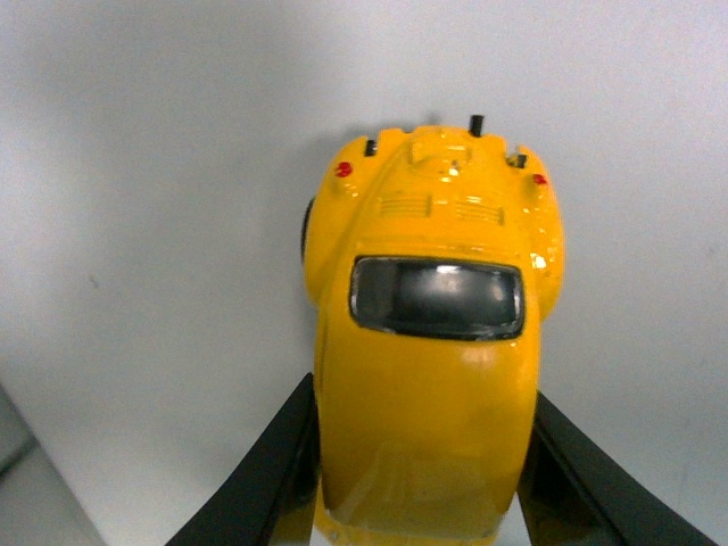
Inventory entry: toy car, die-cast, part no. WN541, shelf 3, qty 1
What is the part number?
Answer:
WN541
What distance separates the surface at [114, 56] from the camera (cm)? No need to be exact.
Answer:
Approximately 10 centimeters.
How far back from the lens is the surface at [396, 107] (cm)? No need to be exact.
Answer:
Approximately 10 centimeters.
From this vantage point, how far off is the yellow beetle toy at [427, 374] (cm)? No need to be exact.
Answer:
Approximately 7 centimeters.
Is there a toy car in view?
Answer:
Yes, there is.
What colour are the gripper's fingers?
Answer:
Mostly black
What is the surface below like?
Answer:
It is a plain, smooth, pale grey surface.
